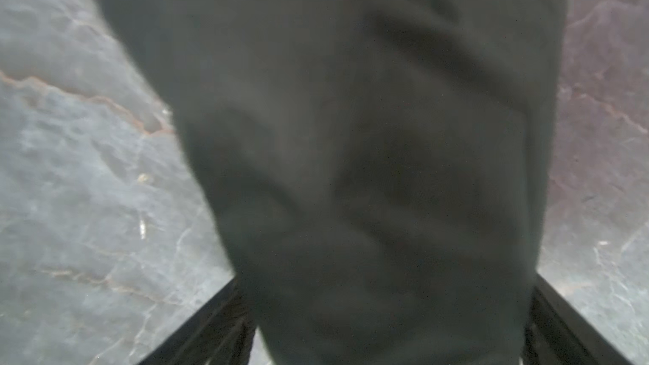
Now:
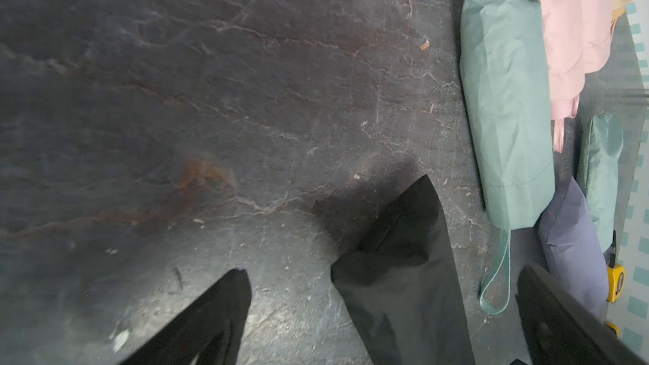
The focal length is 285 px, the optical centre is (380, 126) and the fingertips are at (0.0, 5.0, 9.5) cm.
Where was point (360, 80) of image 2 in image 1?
[643, 189]
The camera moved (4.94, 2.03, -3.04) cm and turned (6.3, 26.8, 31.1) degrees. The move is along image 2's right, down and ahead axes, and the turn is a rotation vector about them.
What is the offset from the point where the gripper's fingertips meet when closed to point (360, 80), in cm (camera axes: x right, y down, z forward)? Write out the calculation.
Same point in image 1: (643, 189)
Lens distortion: small
Corrected for the turn = (643, 189) rotated by (-6.3, -26.8, -31.1) degrees = (469, 121)
Shift in x = 469 - 360 = 109 px
Pixels from centre = 469 - 380 = 89 px
Depth = (focal length * move right - pixels from centre * move ahead) / shift = (285 * 4.94 - 89 * (-3.04)) / 109 = (1407.9 - (-270.56)) / 109 = 1678.46 / 109 = 15.4 cm
Right of the camera ≈ -1.1 cm
Down from the camera ≈ -2.3 cm
Offset = (right, down, depth) - fingertips = (-1.1, -2.3, 15.4) - (0.0, 5.0, 9.5) = (-1.1, -7.3, 5.9) cm
If I closed now, would that point be between the fingertips? no
